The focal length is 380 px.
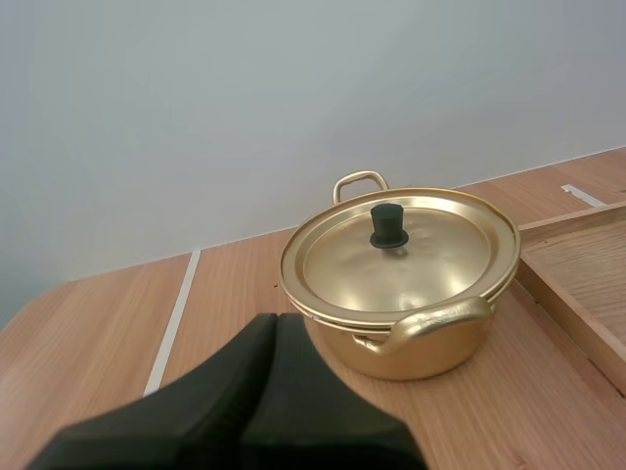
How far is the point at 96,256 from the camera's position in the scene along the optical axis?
1.604 feet

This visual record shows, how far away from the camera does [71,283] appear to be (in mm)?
497

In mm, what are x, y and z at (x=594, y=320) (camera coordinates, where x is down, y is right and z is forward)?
(55, 175, 240)

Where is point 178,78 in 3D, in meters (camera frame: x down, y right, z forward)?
(-0.159, -0.145, 0.387)

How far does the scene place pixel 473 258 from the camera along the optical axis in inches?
9.69

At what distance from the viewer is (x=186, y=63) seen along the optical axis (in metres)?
0.380

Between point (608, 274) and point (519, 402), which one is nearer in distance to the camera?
point (519, 402)

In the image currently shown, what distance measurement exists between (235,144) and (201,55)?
0.316 feet

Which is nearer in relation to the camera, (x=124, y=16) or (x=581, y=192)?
(x=124, y=16)

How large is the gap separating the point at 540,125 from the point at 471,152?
0.087 metres

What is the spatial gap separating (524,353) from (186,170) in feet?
1.249

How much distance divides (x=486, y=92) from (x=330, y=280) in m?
0.315

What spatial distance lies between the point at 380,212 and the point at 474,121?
259 mm

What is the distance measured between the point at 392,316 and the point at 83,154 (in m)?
0.390

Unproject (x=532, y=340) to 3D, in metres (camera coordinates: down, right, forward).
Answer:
(0.075, 0.150, 0.267)

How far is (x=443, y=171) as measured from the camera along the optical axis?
478 millimetres

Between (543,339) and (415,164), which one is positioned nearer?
(543,339)

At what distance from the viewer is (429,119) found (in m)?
0.440

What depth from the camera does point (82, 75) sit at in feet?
1.235

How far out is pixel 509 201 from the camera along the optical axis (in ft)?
1.423

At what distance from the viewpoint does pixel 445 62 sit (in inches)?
16.01

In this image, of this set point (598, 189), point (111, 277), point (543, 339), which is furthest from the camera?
point (111, 277)

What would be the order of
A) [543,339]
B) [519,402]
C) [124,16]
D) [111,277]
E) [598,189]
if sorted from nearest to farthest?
[519,402] < [543,339] < [124,16] < [598,189] < [111,277]
